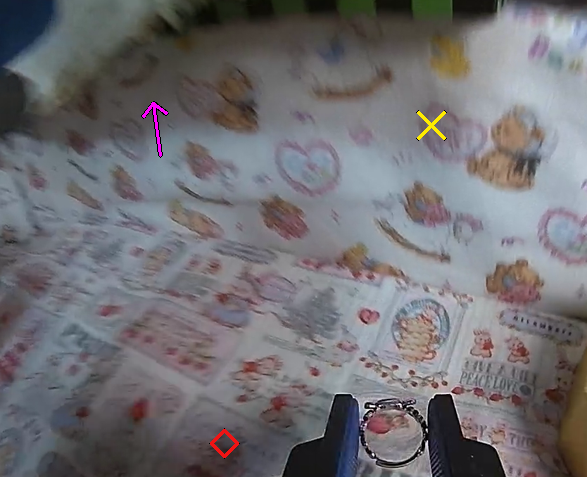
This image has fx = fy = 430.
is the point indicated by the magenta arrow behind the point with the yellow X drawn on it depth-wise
yes
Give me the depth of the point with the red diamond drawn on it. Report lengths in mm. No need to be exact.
169 millimeters
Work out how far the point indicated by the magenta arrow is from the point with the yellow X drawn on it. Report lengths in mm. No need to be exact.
159 millimeters
